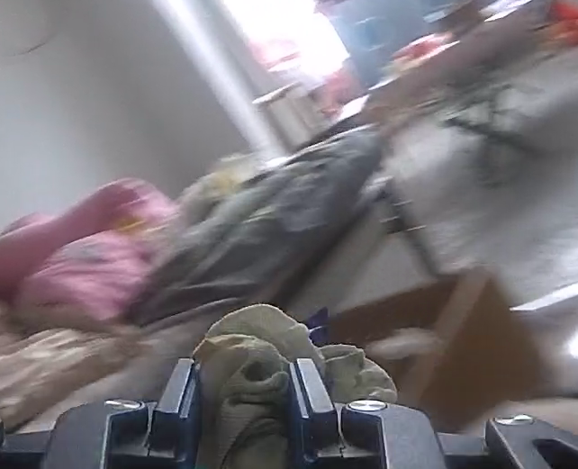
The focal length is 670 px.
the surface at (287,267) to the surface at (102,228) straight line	0.50 m
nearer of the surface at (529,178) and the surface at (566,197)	the surface at (566,197)
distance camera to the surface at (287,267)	1.25 m
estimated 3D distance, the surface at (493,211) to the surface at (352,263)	0.76 m
